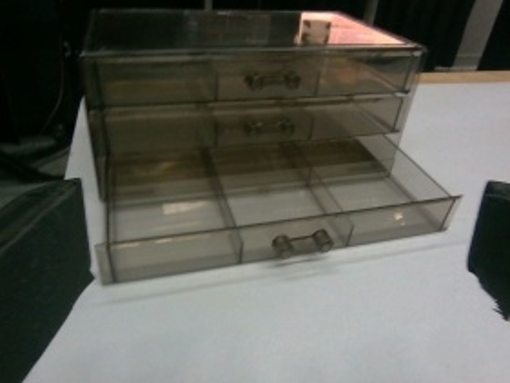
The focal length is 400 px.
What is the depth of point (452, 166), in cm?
35.6
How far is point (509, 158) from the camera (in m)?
0.373
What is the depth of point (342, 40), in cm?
30.1
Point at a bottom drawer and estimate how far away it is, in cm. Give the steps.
Position in the image: (216, 207)
Endpoints: (107, 221), (427, 176)
Span in the image = sqrt((427 - 107)^2 + (221 - 176)^2) = 323 px
Physical span ≈ 22.9 cm
Depth = focal length * physical span / span in the image = 400 * 22.9 / 323 = 28.4 cm
